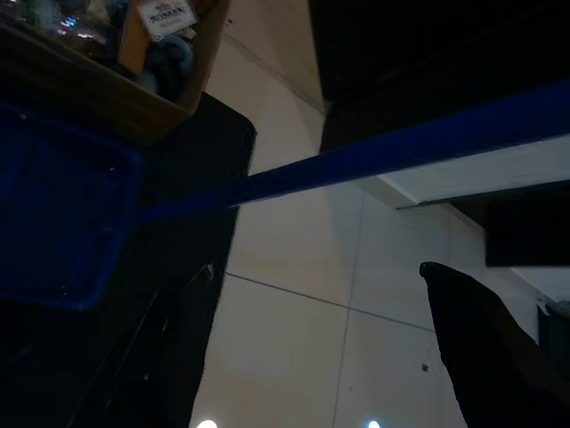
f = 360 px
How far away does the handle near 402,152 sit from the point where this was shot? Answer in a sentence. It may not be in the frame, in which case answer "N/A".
The depth is 5.5 inches.
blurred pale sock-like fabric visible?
no
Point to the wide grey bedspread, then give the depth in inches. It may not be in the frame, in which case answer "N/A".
N/A
